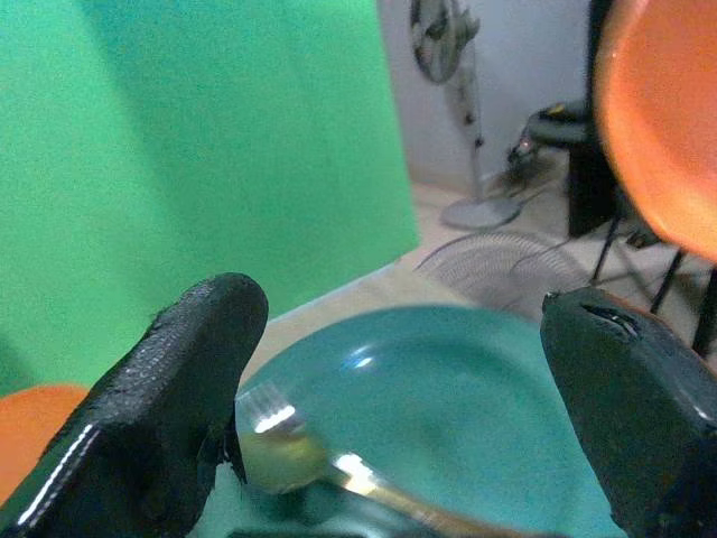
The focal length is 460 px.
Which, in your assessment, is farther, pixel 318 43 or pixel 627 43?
pixel 318 43

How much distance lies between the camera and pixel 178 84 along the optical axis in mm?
351

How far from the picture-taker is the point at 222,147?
381 millimetres

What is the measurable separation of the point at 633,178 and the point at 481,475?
157mm

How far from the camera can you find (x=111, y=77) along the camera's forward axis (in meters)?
0.331

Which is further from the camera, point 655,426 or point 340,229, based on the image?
point 340,229

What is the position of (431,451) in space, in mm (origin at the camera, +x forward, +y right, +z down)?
(247, 36, 96)

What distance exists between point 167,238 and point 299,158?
0.438 ft

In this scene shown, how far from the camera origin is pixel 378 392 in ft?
0.973

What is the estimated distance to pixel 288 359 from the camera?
1.080 ft

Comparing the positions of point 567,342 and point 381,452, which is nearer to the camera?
point 567,342

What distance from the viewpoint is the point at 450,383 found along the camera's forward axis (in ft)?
0.948

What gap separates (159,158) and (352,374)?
0.747ft

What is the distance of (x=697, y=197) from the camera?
8.63 inches

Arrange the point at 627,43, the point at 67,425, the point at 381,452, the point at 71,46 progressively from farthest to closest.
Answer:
1. the point at 71,46
2. the point at 381,452
3. the point at 627,43
4. the point at 67,425

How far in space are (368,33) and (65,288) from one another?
332 mm

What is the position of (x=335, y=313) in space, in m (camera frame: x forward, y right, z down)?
(0.448, -0.029, 0.041)

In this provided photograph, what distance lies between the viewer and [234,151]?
1.269 feet

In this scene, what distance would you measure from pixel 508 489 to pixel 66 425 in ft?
0.674

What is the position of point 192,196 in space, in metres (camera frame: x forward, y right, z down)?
(0.384, -0.145, -0.063)

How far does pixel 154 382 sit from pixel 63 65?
0.349m

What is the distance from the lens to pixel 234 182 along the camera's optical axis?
39.5 cm

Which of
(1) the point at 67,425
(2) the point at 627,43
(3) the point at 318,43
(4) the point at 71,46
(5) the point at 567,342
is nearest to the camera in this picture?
(1) the point at 67,425
